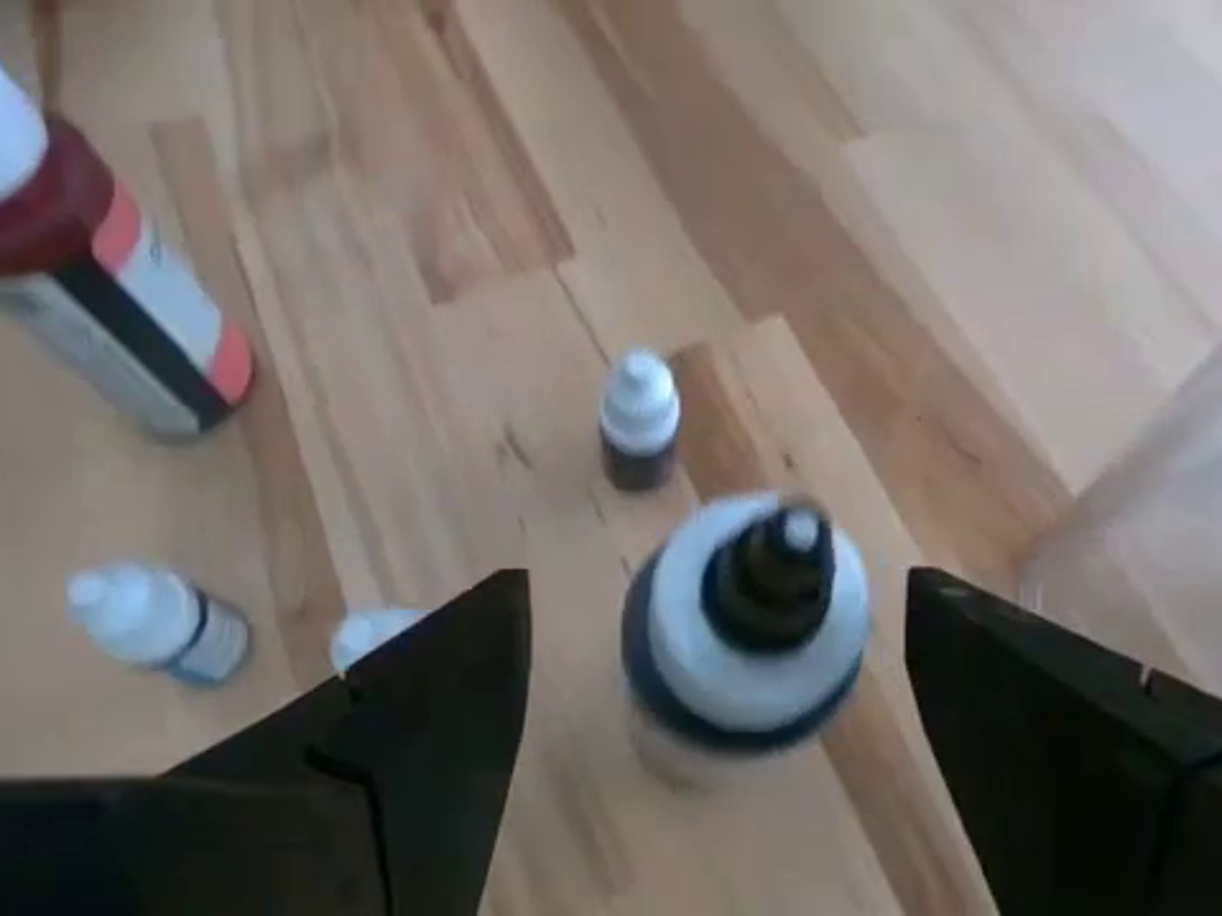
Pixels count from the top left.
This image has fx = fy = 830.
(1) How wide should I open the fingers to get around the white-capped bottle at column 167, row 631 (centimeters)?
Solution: approx. 2 cm
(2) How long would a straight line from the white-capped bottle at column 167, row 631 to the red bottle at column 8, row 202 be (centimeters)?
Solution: approx. 8 cm
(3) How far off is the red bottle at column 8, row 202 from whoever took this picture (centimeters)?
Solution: approx. 14 cm
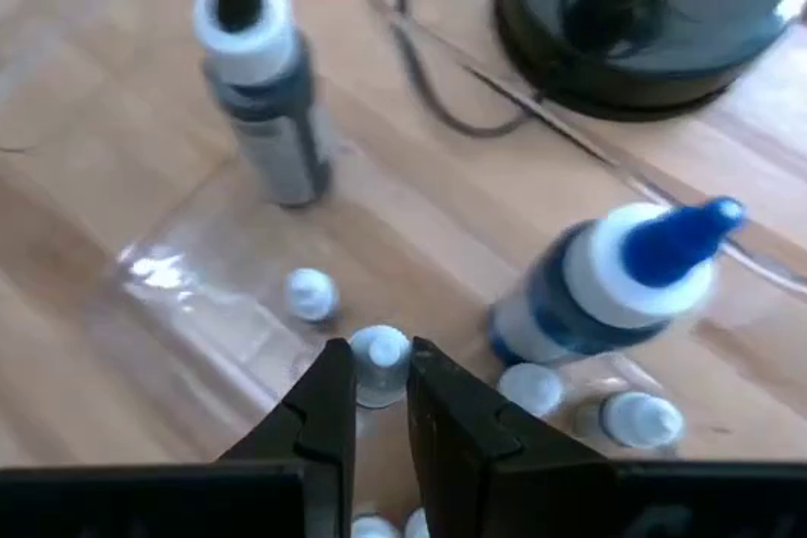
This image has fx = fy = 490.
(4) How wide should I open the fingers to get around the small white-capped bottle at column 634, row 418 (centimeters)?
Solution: approx. 2 cm
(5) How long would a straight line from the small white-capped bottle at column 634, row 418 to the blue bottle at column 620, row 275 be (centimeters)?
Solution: approx. 8 cm
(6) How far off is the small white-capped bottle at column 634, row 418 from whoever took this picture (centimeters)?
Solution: approx. 16 cm
